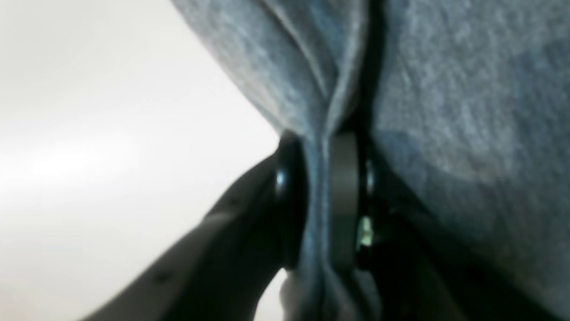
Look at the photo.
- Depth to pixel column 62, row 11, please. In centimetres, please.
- approximately 17.0 cm
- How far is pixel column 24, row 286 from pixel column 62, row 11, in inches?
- approximately 8.1 in
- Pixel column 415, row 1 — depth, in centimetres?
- approximately 9.7 cm
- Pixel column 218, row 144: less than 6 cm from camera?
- no
